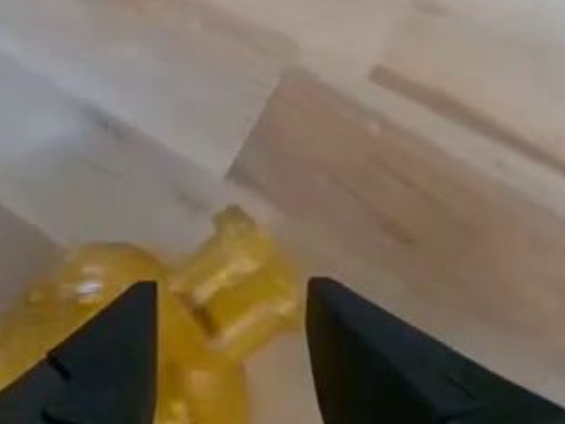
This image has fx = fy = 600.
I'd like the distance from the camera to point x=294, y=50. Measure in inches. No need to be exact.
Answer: 7 in
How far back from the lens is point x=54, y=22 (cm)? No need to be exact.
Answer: 19 cm
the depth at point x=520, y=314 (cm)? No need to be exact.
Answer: 16 cm
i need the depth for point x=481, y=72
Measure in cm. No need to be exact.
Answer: 17 cm
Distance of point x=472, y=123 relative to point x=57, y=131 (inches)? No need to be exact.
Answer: 5 in
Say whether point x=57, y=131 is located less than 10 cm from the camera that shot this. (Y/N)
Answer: N
